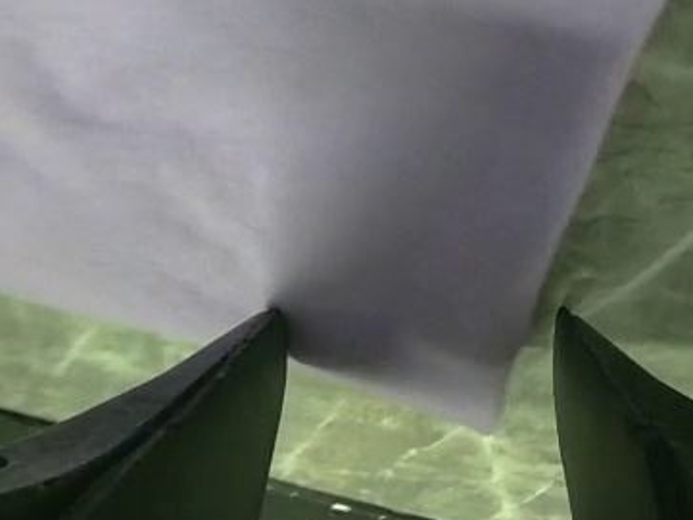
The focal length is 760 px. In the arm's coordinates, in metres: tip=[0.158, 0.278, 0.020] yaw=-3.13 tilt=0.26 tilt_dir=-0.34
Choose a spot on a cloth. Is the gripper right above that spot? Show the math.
Cloth: at (183, 58)
Spot straight below the gripper: (418, 324)
Error right in the image: about -0.037 m
Error up in the image: about 0.054 m
Image right, in the arm's axes = (cos(yaw), sin(yaw)) = (cos(-3.13), sin(-3.13)) = (-1.000, -0.012)
Image up, in the arm's axes = (-sin(yaw), cos(yaw)) = (0.012, -1.000)
Move = error right * image right + error up * image up = -0.037 * (-1.000, -0.012) + 0.054 * (0.012, -1.000) = (0.038, -0.054) m
New position = tip + move = (0.158, 0.278) + (0.038, -0.054) = (0.196, 0.224) m
Distance to move = sqrt(0.038^2 + (-0.054)^2) = 0.066 m
Lined up (within 0.02 m)? 0.066 >= 0.02, so no
